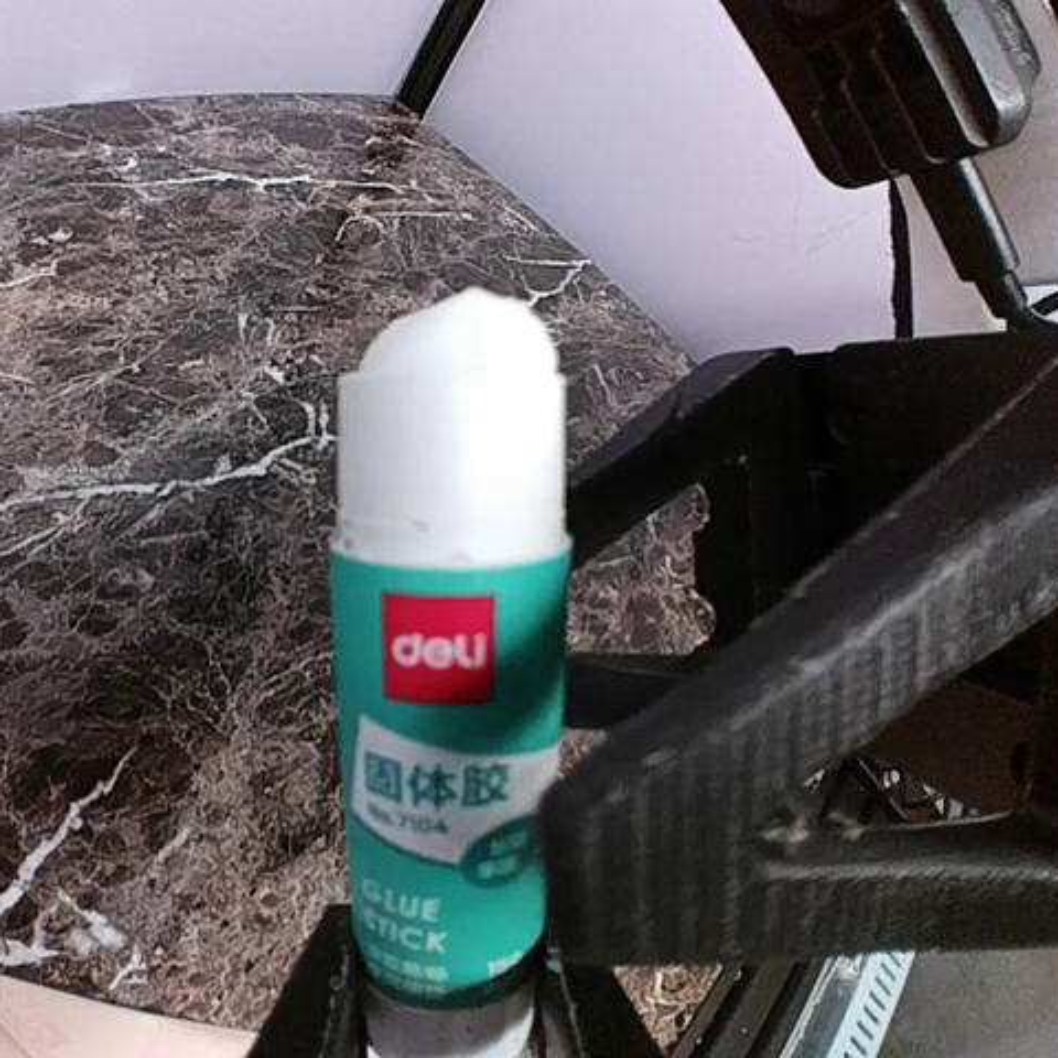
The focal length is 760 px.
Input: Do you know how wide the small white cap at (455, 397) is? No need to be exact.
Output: 20 millimeters.
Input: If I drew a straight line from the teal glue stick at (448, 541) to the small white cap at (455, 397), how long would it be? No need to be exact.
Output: 12 millimeters.
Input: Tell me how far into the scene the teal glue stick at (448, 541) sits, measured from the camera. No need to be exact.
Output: 63 millimeters.
